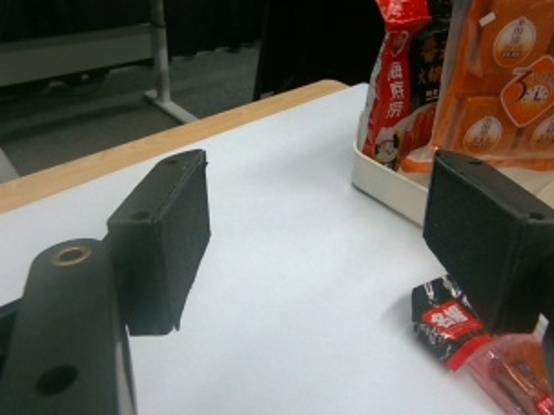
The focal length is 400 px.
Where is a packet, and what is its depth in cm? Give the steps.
Position in the image: (452, 335)
Endpoints: (421, 284), (468, 360)
Size in pixels = √((468 − 421)² + (360 − 284)²) = 89 px
True size ≈ 6.7 cm
Distance from the camera = focal length × true size / size in pixels = 400 × 6.7 / 89 = 30.1 cm
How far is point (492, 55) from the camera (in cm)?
31.9
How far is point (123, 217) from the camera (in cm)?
7.3
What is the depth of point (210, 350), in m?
0.284
